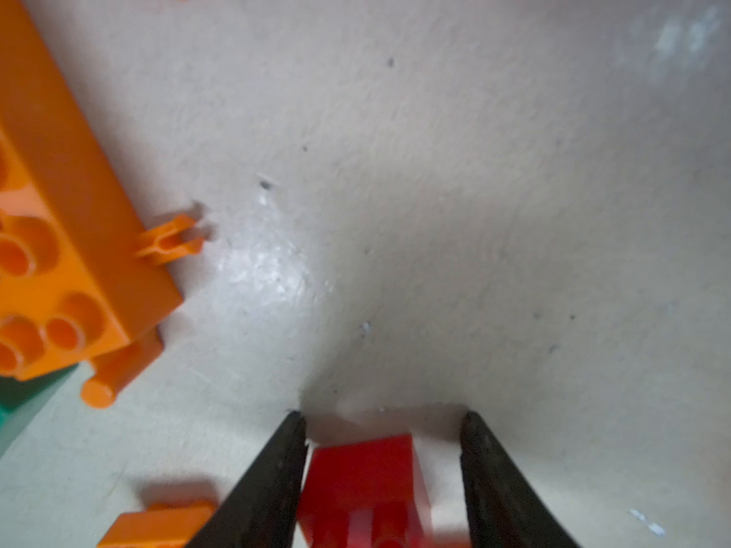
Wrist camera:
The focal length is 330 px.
<question>If the camera were level and pointing due south, would the long orange brick located at (38,208) be toward the west or east?</question>
<answer>East</answer>
<question>Suppose the photo fades out column by column, beginning on the right. Is the long orange brick located at (38,208) gone before the middle of the picture?</question>
<answer>No</answer>
